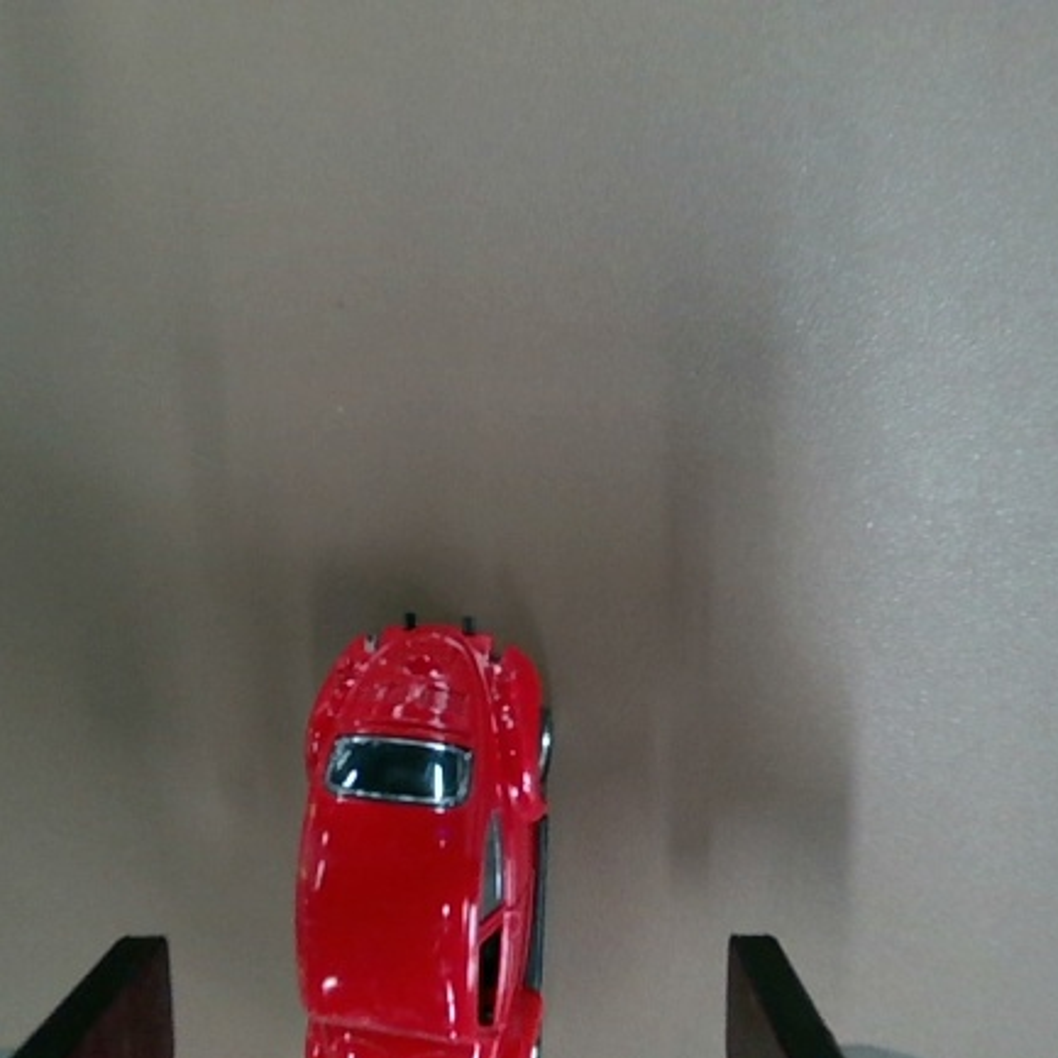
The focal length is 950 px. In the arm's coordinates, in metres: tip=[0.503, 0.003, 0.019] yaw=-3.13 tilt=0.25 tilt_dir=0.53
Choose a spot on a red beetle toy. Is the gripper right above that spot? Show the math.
Red beetle toy: pixel (423, 883)
Spot straight below the gripper: (451, 954)
Offset right in the picture ≈ 0.001 m
Offset up in the picture ≈ 0.023 m
Picture right, in the arm's axes = (cos(yaw), sin(yaw)) = (cos(-3.13), sin(-3.13)) = (-1.000, -0.012)
Picture up, in the arm's axes = (-sin(yaw), cos(yaw)) = (0.012, -1.000)
Move = offset right * picture right + offset up * picture up = 0.001 * (-1.000, -0.012) + 0.023 * (0.012, -1.000) = (-0.001, -0.023) m
Goal = tip + move = (0.503, 0.003) + (-0.001, -0.023) = (0.502, -0.020) m
Length of the move = sqrt((-0.001)^2 + (-0.023)^2) = 0.023 m
Lined up (within 0.02 m)? 0.023 >= 0.02, so no
